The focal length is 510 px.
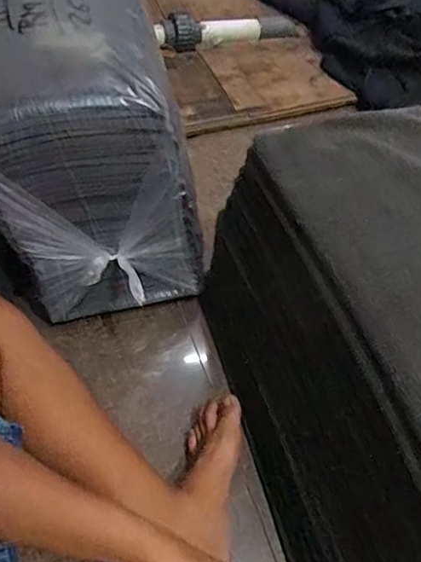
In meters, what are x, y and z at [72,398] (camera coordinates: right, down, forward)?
(-0.162, 0.138, 0.598)

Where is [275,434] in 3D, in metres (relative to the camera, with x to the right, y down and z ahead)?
(0.087, 0.206, 0.701)

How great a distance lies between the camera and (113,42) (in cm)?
60.9

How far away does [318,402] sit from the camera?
68.8 cm

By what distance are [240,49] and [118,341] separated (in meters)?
0.900

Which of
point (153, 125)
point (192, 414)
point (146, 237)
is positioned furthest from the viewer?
point (192, 414)

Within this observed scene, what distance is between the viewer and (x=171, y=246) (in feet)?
2.275

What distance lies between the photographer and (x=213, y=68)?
1.259 meters

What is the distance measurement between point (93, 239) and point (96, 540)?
13.64 inches

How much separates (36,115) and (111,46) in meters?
0.157

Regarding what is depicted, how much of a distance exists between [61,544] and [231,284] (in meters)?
0.432

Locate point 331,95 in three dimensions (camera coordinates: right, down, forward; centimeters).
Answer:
(27.9, -42.9, 115.9)

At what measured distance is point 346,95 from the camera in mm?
1144

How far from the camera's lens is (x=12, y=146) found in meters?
0.532

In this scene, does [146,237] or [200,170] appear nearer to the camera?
[146,237]

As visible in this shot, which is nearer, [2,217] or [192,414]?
[2,217]

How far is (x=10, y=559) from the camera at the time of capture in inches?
20.70

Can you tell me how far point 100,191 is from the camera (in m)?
0.598

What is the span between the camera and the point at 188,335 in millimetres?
818

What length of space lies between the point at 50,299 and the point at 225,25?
97.0 cm

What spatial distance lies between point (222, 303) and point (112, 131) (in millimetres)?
343

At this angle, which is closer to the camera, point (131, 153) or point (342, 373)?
point (131, 153)

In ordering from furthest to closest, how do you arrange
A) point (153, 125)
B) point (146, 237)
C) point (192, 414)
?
point (192, 414) > point (146, 237) > point (153, 125)
